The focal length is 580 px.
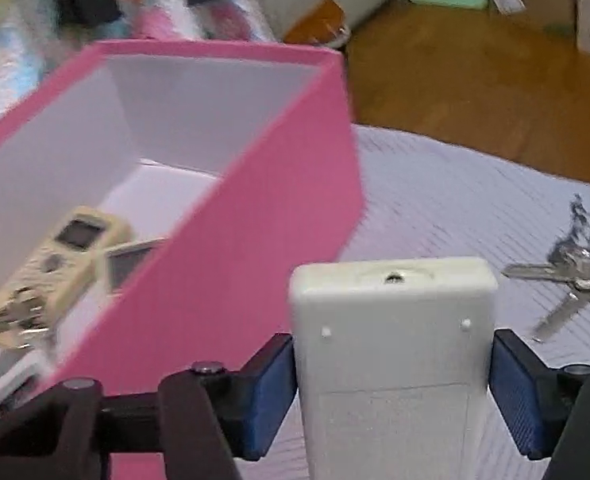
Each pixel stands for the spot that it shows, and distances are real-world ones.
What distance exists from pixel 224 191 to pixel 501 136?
1486mm

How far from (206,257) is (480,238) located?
0.17 m

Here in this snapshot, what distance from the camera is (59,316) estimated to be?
1.152 feet

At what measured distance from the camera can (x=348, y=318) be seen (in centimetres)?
11.8

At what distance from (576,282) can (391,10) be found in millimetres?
2283

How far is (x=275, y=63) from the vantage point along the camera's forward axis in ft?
1.06

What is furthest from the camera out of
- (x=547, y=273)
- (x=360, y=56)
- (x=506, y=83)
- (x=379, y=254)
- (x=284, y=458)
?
(x=360, y=56)

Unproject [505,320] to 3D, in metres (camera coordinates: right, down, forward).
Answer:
(0.106, 0.042, 0.287)

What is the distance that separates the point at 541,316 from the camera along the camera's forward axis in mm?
282

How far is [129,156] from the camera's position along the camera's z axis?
45.1cm

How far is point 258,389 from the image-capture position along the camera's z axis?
10.8 cm

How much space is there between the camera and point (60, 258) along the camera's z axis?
376 mm

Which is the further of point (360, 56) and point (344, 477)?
point (360, 56)

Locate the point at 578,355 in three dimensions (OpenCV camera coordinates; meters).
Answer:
(0.136, 0.058, 0.261)

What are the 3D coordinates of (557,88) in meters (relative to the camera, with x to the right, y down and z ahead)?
(0.806, -0.473, 1.676)

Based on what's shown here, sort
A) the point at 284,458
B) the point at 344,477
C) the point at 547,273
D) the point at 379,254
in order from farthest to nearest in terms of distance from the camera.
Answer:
the point at 379,254 → the point at 547,273 → the point at 284,458 → the point at 344,477

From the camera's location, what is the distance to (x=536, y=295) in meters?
0.29

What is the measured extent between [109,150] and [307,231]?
0.667ft

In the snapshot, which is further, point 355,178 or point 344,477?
point 355,178

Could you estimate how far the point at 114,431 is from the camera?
93 millimetres

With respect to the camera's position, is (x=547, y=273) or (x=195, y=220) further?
(x=547, y=273)

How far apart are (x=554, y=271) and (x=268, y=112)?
191 millimetres
